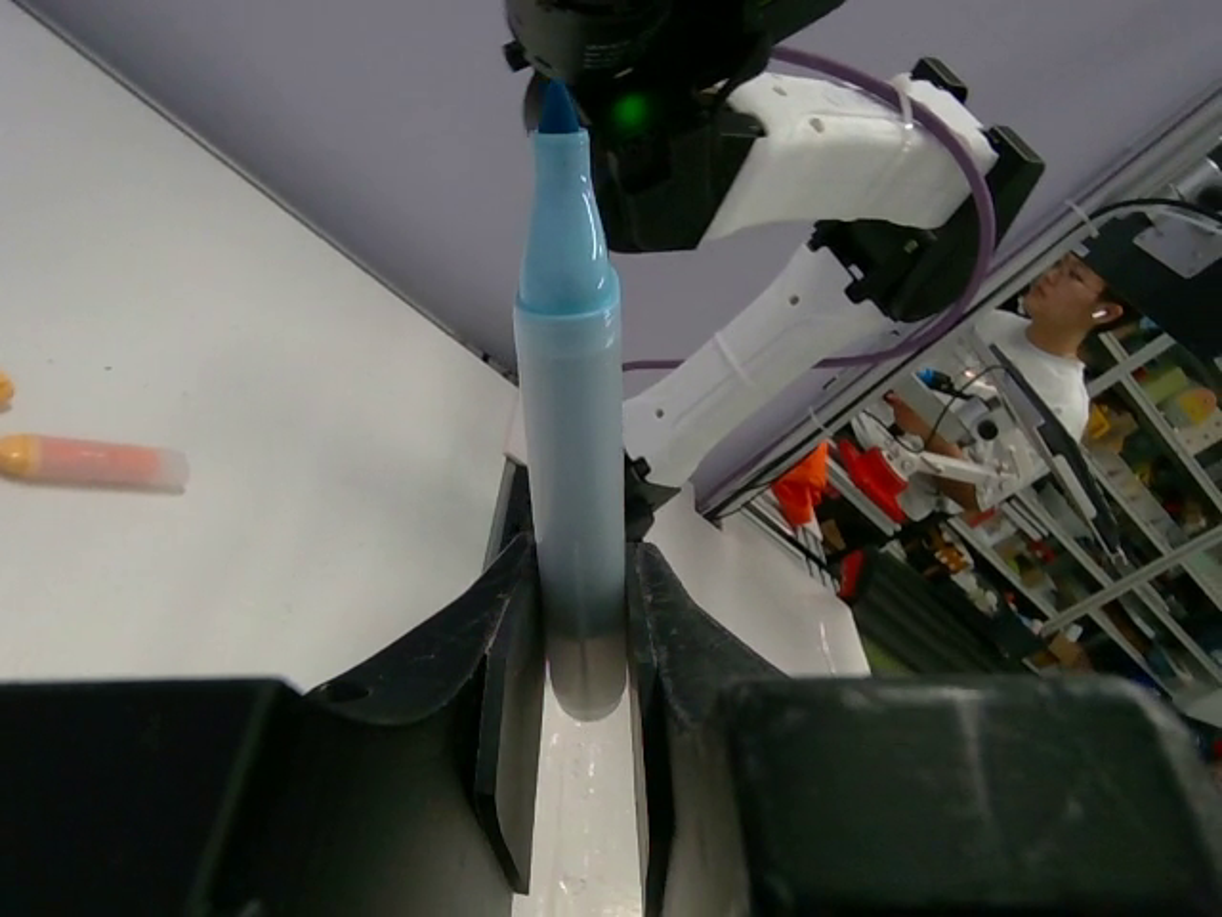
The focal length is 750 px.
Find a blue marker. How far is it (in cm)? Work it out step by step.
Position in the image: (566, 316)
Endpoints: (522, 402), (621, 400)
Apparent size = √((621 − 522)² + (402 − 400)²) = 99 px
True size ≈ 1.4 cm
Distance from the camera = focal length × true size / apparent size = 750 × 1.4 / 99 = 10.6 cm
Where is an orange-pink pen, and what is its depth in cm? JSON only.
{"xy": [31, 457], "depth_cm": 37.0}
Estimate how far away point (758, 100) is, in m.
0.308
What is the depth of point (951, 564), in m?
4.378
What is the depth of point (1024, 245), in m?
0.759
